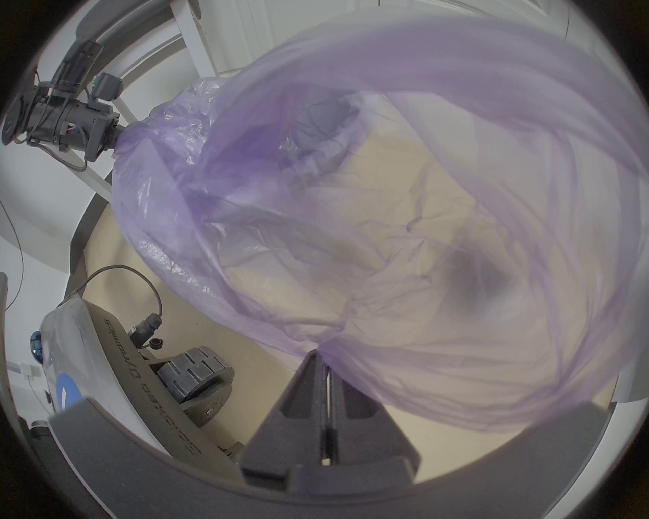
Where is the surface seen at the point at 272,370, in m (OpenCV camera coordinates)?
(-0.084, 0.175, 0.246)

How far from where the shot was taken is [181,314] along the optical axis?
28.2 cm

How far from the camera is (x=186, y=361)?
0.167 meters

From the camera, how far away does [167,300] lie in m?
0.292

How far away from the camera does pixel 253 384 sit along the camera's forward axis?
237mm

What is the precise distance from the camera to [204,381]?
0.160 m

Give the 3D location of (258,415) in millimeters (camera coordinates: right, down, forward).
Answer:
(-106, 248, 213)

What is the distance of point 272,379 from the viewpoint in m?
0.239

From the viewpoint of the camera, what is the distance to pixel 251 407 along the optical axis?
0.722ft

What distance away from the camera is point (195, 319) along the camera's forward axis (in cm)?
27.6

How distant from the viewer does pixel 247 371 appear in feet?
0.803
